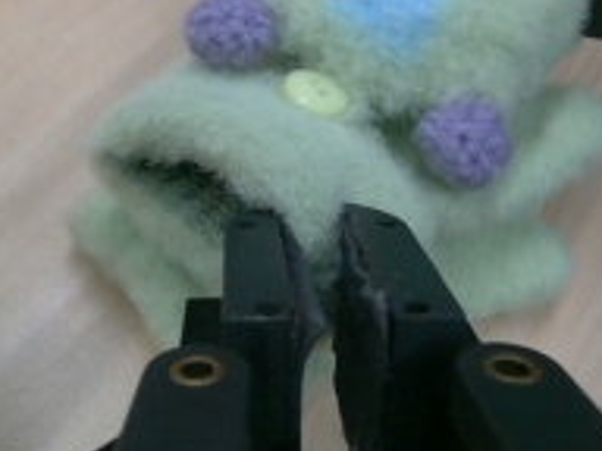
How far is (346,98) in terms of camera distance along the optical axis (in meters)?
0.101

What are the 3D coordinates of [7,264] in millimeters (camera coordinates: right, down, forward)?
(-62, 8, 140)

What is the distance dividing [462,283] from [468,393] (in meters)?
0.070

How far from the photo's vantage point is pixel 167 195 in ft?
0.346

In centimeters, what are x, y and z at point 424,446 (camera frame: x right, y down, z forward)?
(1.3, 2.4, 7.6)

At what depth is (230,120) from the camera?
9.4cm

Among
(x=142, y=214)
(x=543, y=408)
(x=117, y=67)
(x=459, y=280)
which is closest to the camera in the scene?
(x=543, y=408)

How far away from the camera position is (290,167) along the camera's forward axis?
94mm

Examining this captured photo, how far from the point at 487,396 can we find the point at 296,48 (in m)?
0.058

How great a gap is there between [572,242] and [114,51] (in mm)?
125

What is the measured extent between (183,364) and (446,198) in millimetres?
55

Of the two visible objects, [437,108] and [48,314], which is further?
[48,314]

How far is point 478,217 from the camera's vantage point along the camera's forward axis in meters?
0.115

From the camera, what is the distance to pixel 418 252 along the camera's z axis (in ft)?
0.279

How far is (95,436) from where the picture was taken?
12.7 centimetres

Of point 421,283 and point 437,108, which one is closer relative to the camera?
point 421,283

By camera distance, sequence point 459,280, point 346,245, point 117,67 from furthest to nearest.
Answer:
point 117,67, point 459,280, point 346,245

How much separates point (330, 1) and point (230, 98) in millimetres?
23

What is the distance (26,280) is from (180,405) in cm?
8.9

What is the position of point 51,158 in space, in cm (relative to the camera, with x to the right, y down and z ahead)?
(-5.8, -1.6, 15.4)

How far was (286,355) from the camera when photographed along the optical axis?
0.073 metres

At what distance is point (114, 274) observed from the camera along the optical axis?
0.139m

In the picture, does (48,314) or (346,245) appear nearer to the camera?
(346,245)
